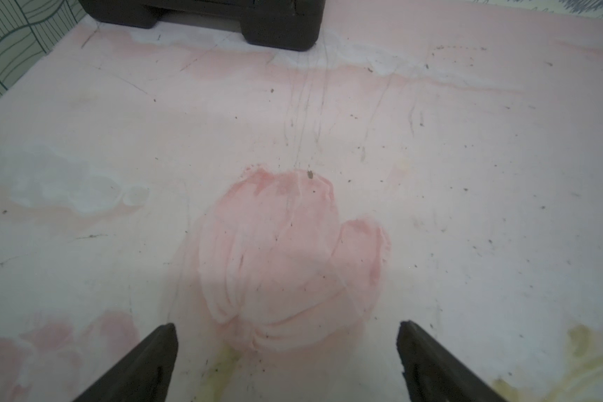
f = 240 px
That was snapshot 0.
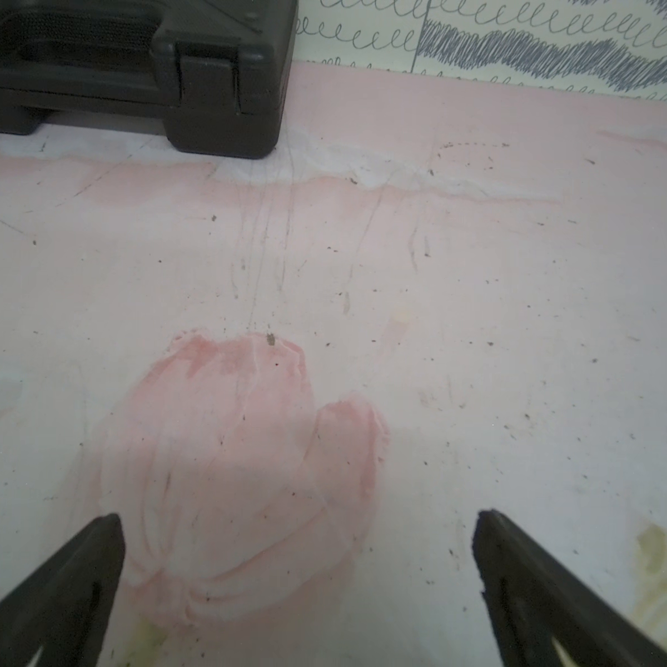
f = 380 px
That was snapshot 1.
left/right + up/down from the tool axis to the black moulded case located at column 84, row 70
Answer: left 125 mm; up 114 mm
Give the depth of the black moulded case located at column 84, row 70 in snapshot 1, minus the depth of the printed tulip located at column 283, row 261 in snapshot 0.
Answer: 81 mm
